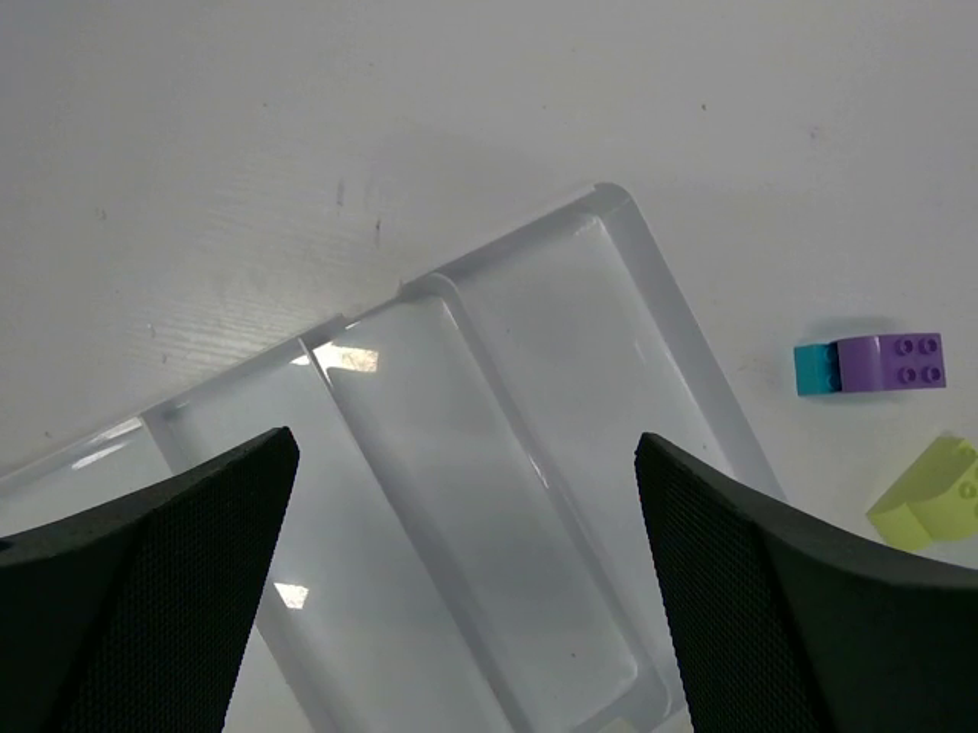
Ignoring the half of the frame that the lime-green lego at [928, 507] is in, which half remains to look at, right or left?

Left.

Splitting the photo into two halves along a vertical line through the gripper, is the purple lego at [894, 359] missing from the left or right part?

Left.

